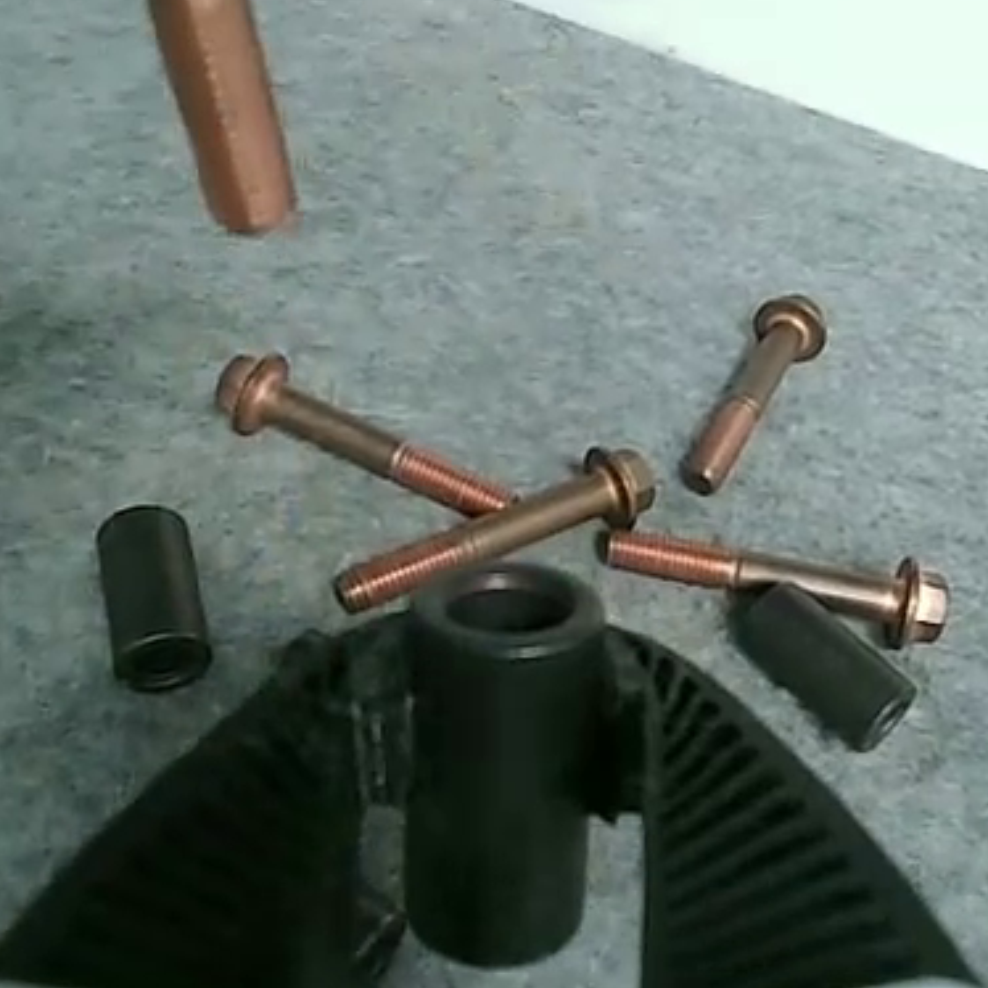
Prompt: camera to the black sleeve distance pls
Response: I'd estimate 11.6 cm.

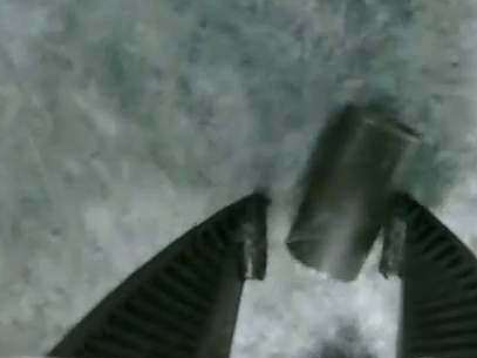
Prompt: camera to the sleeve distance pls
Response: I'd estimate 11.5 cm.

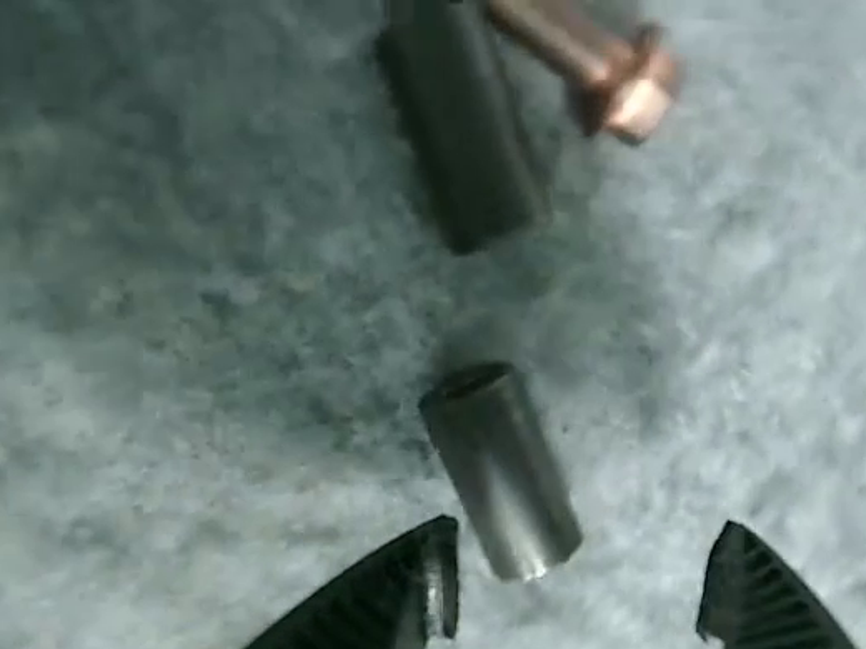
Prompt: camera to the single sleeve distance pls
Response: I'd estimate 12.6 cm.

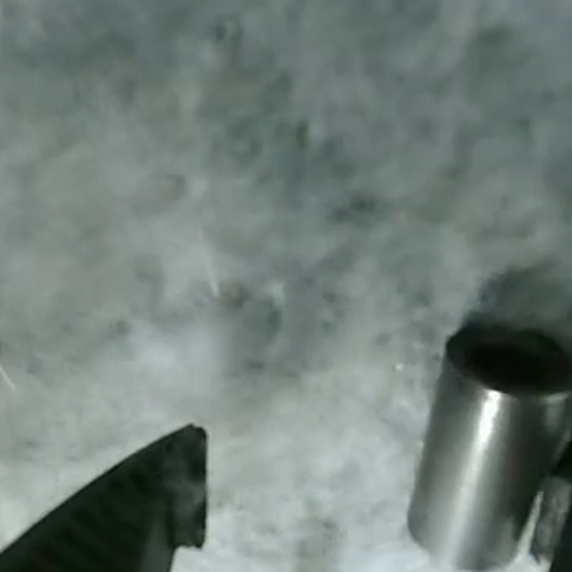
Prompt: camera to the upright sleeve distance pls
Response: I'd estimate 10.5 cm.

